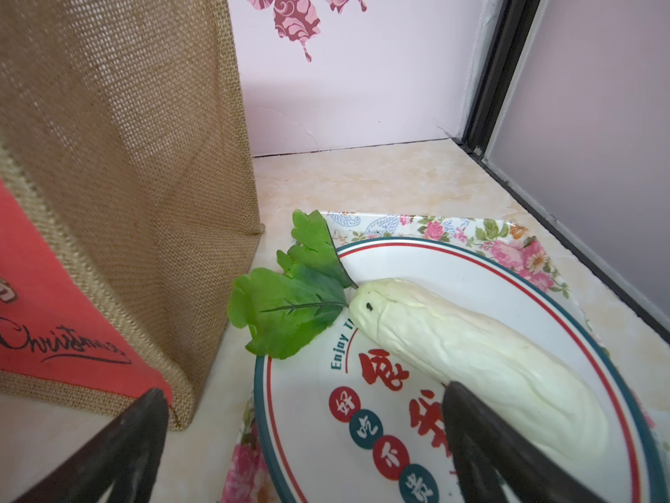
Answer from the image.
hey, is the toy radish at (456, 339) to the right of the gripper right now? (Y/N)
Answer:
Y
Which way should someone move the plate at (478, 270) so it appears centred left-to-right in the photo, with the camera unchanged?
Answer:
left
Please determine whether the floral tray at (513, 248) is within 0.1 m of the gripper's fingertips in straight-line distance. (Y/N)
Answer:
N
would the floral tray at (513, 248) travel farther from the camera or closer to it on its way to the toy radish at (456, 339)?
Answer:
closer
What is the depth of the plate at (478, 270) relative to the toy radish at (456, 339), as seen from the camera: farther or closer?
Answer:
farther
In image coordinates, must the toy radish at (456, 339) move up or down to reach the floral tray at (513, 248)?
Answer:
up
